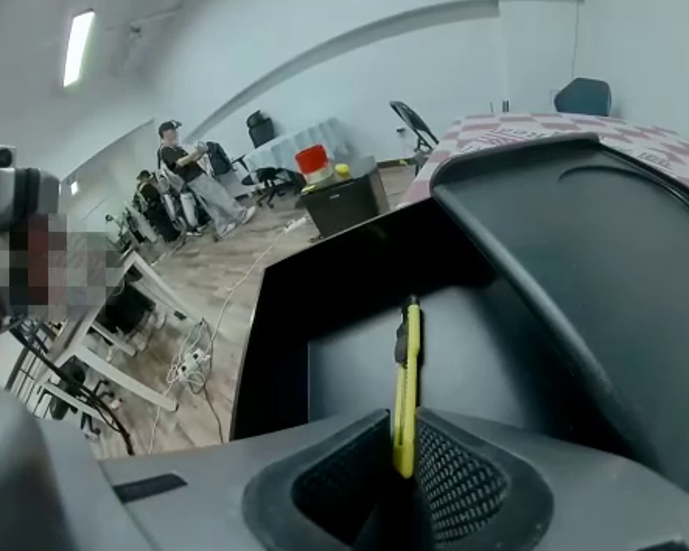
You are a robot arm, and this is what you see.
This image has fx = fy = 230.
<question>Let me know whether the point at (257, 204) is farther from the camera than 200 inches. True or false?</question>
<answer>false</answer>
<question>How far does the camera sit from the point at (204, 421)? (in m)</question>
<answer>Roughly 1.19 metres from the viewpoint.</answer>
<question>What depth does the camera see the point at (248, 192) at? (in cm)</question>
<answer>It's 385 centimetres away.</answer>
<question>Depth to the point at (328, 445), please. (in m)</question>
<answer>Maybe 0.07 metres.</answer>
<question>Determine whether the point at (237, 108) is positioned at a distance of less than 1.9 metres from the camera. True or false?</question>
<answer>false</answer>
